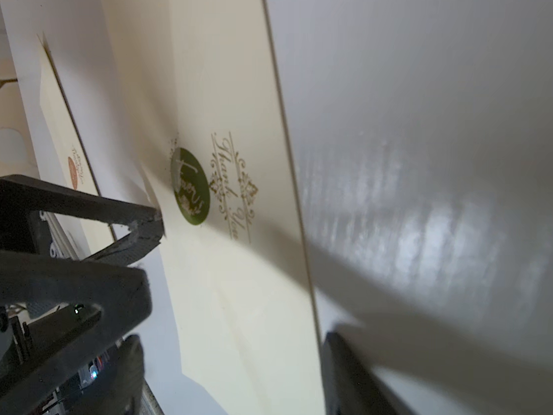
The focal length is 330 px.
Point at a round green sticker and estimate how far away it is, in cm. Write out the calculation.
Location: (188, 179)
Edge pixels: (179, 147), (201, 222)
Span in pixels = sqrt((201 - 179)^2 + (222 - 147)^2) = 78 px
Physical span ≈ 3.1 cm
Depth = focal length * physical span / span in pixels = 330 * 3.1 / 78 = 13.1 cm
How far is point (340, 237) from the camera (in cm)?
8.6
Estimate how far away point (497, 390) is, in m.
0.065
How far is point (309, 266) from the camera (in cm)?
9.8
